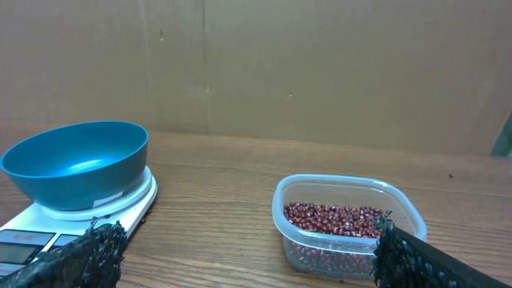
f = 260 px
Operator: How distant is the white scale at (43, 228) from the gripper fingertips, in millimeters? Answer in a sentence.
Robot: Right now, the white scale at (43, 228) is 344 mm from the gripper tips.
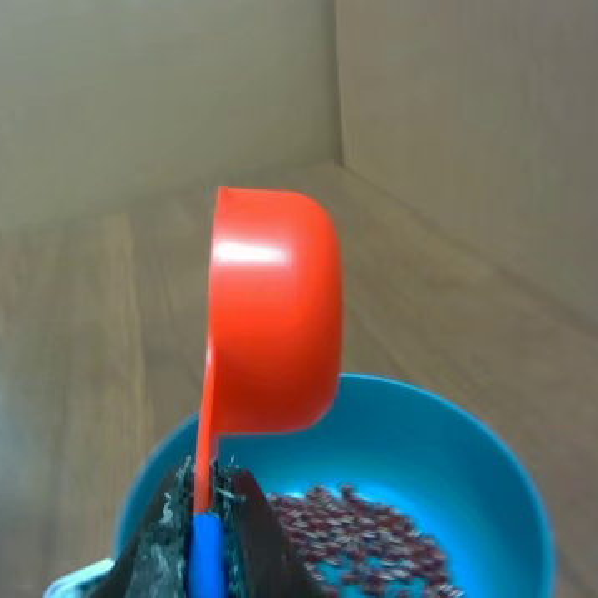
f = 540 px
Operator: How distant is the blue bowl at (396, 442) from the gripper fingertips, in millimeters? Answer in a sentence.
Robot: Right now, the blue bowl at (396, 442) is 210 mm from the gripper tips.
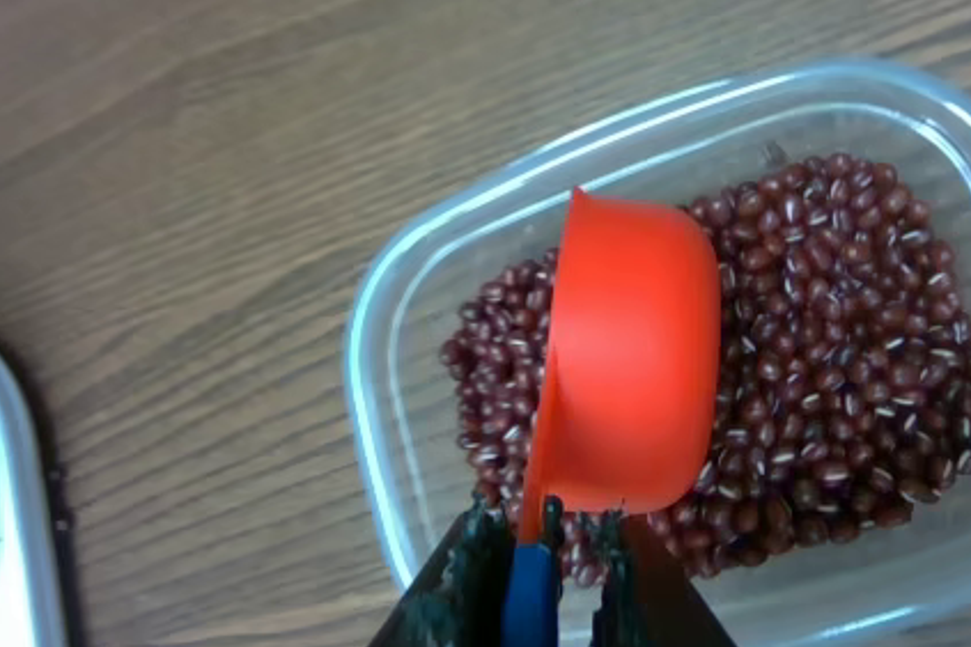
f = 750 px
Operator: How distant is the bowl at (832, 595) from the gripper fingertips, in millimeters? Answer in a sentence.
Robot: Right now, the bowl at (832, 595) is 81 mm from the gripper tips.
